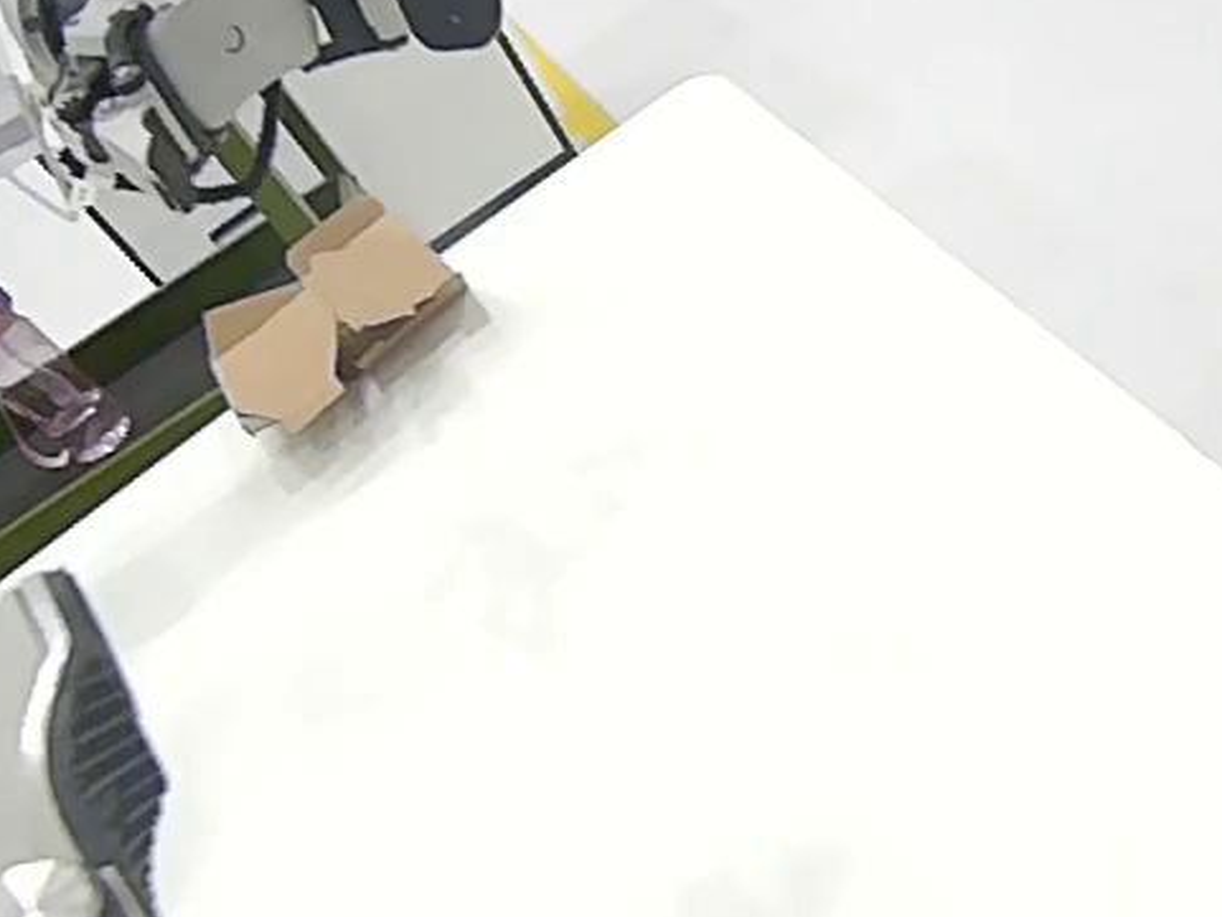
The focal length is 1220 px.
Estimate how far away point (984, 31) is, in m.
1.866
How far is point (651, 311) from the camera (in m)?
0.608
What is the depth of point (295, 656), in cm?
56.4
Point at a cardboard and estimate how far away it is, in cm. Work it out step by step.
Position in the image: (367, 275)
Endpoints: (227, 394), (419, 240)
Size in the image = sqrt((419 - 227)**2 + (394 - 240)**2) = 246 px
Physical size ~ 13.5 cm
Distance from the camera = focal length * physical size / size in the image = 1220 * 13.5 / 246 = 67.0 cm
